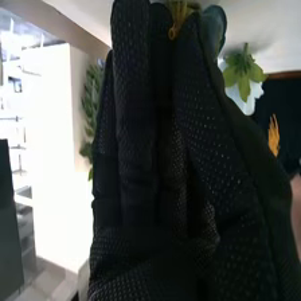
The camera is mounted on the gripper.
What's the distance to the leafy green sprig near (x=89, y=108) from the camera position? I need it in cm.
250.2 cm.

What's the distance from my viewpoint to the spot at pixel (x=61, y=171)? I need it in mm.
2448 mm.

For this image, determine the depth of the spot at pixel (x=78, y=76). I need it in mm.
2410 mm.

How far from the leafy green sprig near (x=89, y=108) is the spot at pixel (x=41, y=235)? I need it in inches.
60.6 in.

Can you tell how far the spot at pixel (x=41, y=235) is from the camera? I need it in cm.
263.4 cm.

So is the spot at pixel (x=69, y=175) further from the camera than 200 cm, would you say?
Yes.

